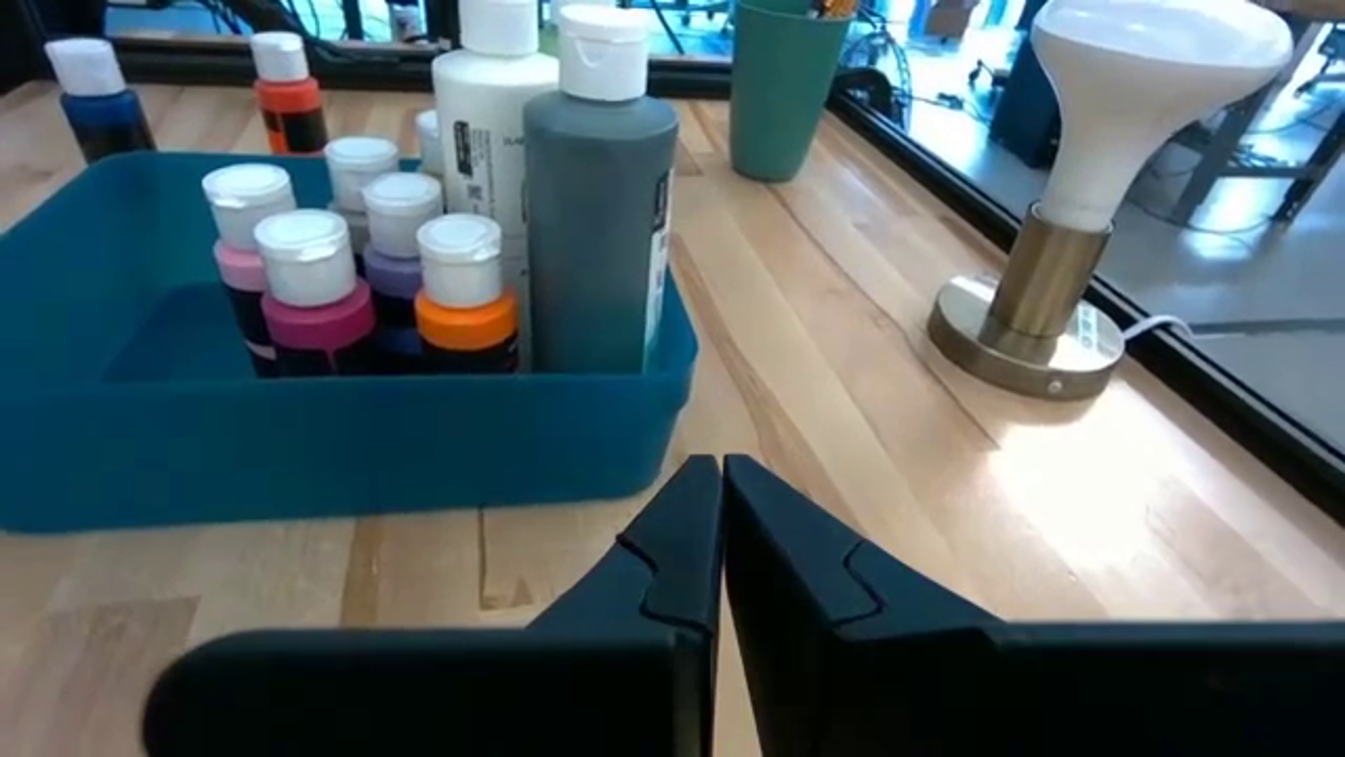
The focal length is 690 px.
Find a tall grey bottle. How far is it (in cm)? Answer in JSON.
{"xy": [599, 129], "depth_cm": 20.4}
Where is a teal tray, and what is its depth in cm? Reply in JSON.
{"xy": [152, 440], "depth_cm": 20.8}
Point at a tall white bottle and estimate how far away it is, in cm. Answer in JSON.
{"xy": [492, 74], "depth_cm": 23.3}
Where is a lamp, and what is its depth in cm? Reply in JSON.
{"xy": [1150, 62], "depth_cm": 25.6}
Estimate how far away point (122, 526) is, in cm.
23.4
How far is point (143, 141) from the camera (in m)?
0.373
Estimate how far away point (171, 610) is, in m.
0.215
